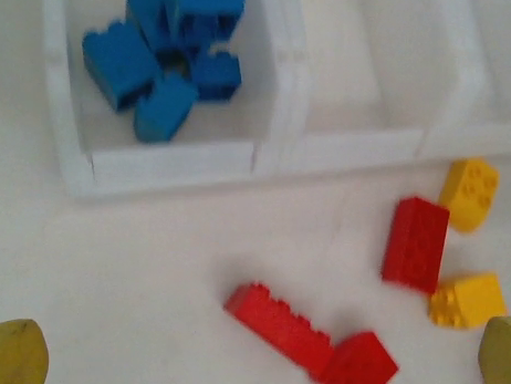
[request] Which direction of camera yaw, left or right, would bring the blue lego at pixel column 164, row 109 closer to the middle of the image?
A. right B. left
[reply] B.
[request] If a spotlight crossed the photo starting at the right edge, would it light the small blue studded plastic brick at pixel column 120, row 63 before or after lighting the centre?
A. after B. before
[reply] A.
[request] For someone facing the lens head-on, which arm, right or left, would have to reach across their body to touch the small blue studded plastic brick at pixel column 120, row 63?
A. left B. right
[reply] A.
